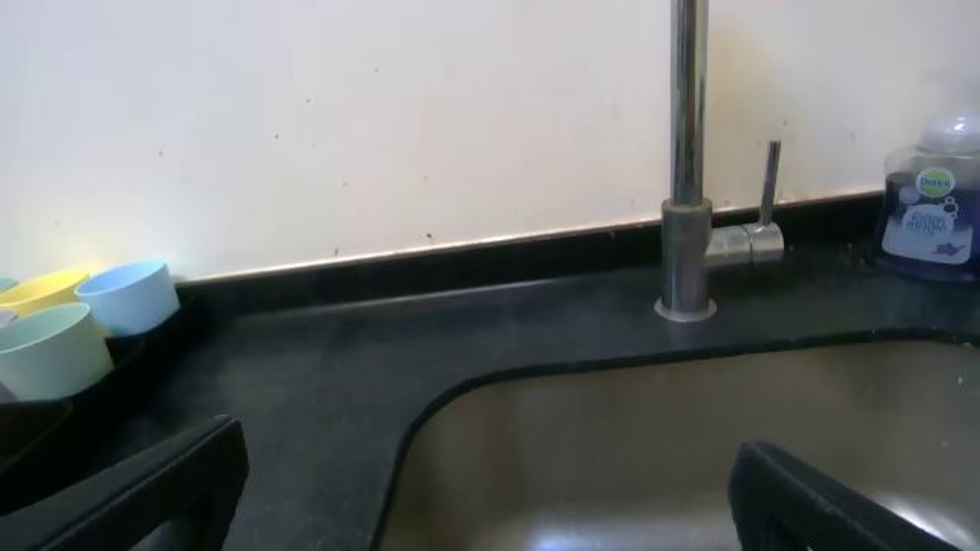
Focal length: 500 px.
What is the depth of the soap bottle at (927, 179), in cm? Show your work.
Physical size ~ 12.1 cm
Endpoints: (927, 126), (927, 277)
Size in pixels = 277 - 126 = 151 px
Distance = focal length * physical size / size in pixels = 500 * 12.1 / 151 = 40.1 cm
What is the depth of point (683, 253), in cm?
37.5
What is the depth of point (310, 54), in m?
0.430
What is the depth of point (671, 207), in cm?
36.8
